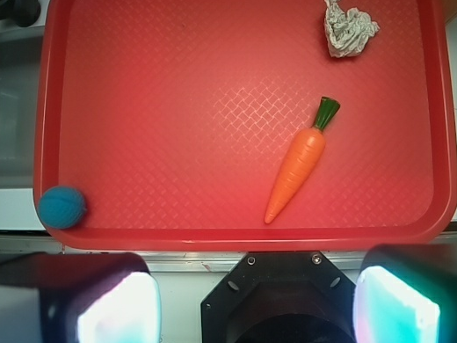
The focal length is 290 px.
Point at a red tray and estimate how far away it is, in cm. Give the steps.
Position in the image: (242, 236)
Opposite edges: (39, 102), (452, 102)
Apparent size = 452 - 39 = 413 px
True size ~ 41.3 cm
Depth = focal length * true size / apparent size = 290 * 41.3 / 413 = 29.0 cm
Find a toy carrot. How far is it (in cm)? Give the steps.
Position in the image: (298, 164)
Opposite edges: (269, 223), (331, 98)
Apparent size = sqrt((331 - 269)**2 + (223 - 98)**2) = 140 px
True size ~ 13.4 cm
Depth = focal length * true size / apparent size = 290 * 13.4 / 140 = 27.8 cm
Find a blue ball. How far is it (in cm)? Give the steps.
Position in the image: (62, 207)
Opposite edges: (61, 186), (61, 229)
Apparent size = 229 - 186 = 43 px
True size ~ 4.0 cm
Depth = focal length * true size / apparent size = 290 * 4.0 / 43 = 27.0 cm
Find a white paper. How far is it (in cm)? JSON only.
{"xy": [348, 26], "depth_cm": 28.3}
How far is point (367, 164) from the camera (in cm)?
28.6
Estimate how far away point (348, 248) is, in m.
0.263
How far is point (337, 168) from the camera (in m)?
0.287
